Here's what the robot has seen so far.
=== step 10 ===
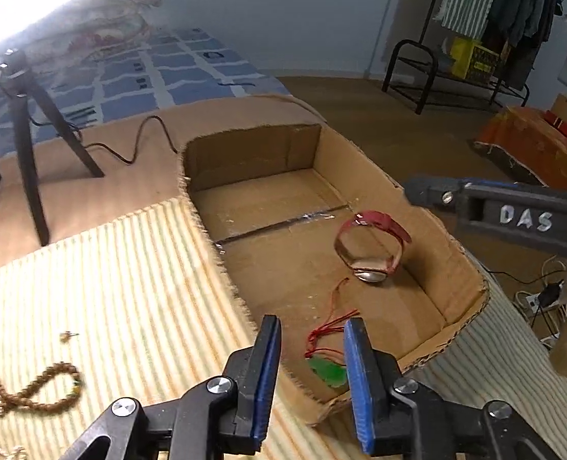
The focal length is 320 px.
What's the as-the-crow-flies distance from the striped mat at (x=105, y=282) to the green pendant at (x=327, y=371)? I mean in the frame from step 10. About 197 mm.
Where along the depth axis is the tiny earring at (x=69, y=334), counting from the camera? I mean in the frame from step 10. That's 201 mm.
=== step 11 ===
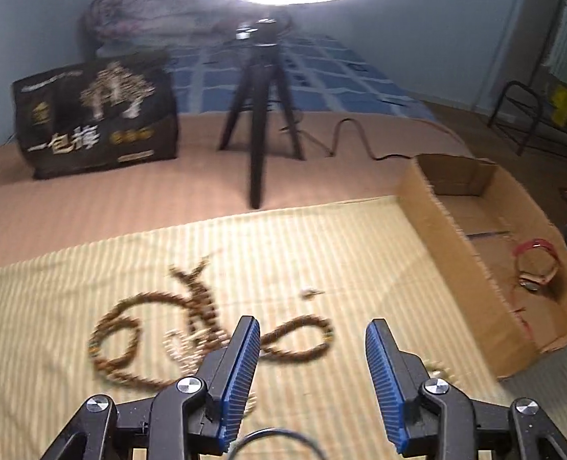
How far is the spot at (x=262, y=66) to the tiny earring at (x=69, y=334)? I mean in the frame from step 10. It comes to 1724 mm.
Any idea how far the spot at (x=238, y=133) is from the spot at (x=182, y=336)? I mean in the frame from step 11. The distance is about 334 mm.
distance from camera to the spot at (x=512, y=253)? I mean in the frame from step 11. It's 325 mm away.
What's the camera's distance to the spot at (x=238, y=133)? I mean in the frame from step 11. Approximately 471 mm.
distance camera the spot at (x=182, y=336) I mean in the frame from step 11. Somewhere near 230 mm.
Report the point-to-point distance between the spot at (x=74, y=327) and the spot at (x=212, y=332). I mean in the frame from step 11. About 128 mm apart.
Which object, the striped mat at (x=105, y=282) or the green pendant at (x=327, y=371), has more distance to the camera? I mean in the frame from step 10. The more distant is the striped mat.
